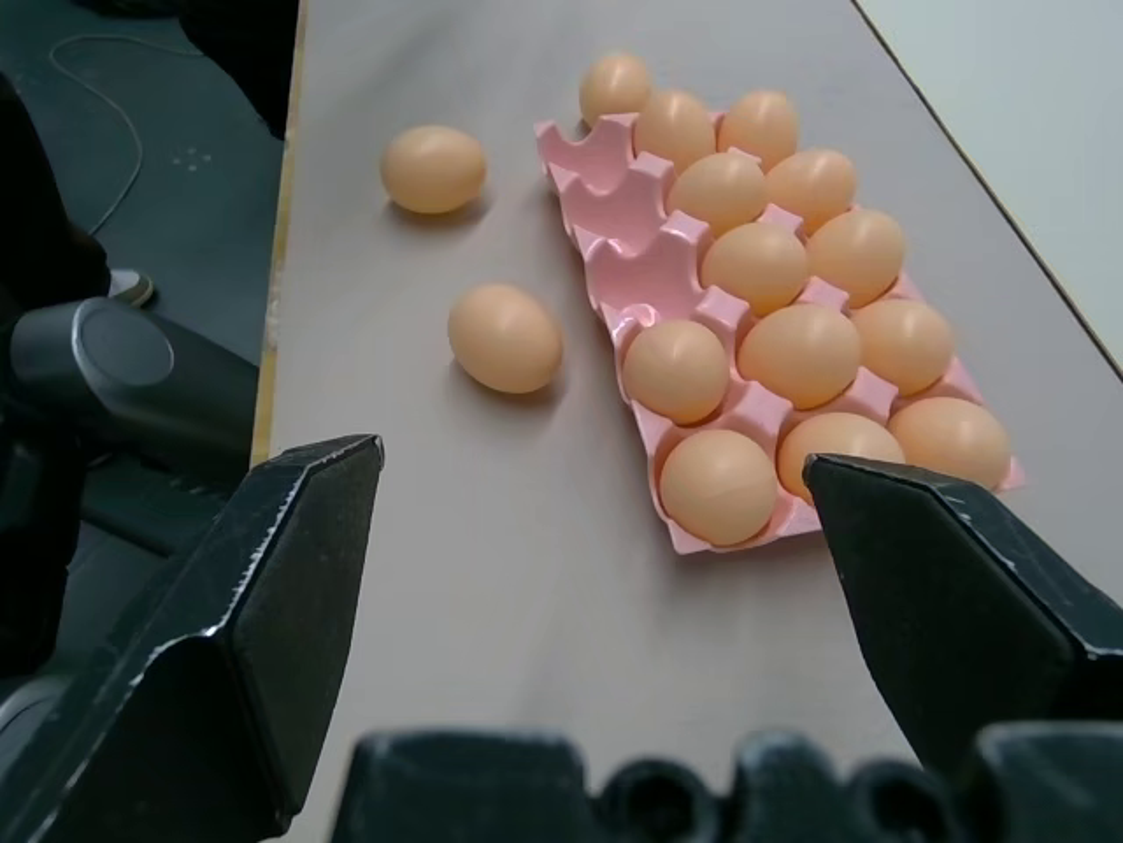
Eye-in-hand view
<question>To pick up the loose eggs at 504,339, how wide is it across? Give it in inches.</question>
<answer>Roughly 1.7 inches</answer>
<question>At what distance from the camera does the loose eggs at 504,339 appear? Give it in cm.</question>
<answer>Roughly 25.9 centimeters</answer>
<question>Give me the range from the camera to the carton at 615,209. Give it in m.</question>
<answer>Roughly 0.324 meters</answer>
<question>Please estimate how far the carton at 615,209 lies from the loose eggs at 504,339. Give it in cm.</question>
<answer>Roughly 10.6 centimeters</answer>
